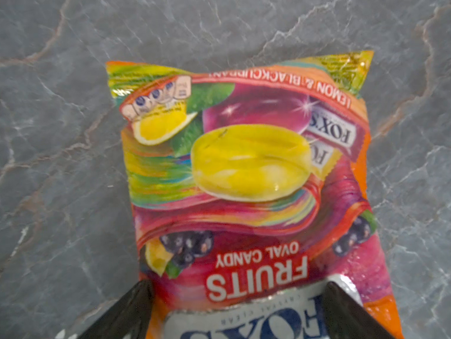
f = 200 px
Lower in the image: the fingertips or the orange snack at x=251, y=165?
the fingertips
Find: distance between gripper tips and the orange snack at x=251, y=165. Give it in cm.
5.7
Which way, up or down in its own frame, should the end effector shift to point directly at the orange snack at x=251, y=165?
up
